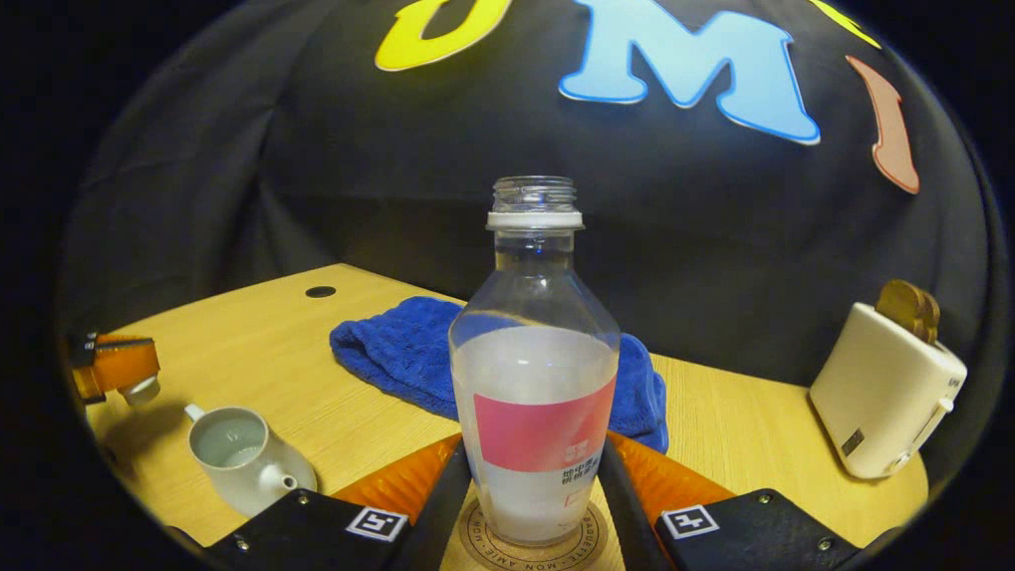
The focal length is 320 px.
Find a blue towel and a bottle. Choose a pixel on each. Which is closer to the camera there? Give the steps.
Blue towel: at (390, 346), depth ~ 31.3 cm
Bottle: at (532, 331), depth ~ 9.1 cm
Comparison: 9.1 < 31.3
Answer: bottle
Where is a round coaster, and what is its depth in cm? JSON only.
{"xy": [576, 545], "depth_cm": 13.4}
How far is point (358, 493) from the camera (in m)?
0.08
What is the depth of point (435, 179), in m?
0.50
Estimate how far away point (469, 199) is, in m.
0.49
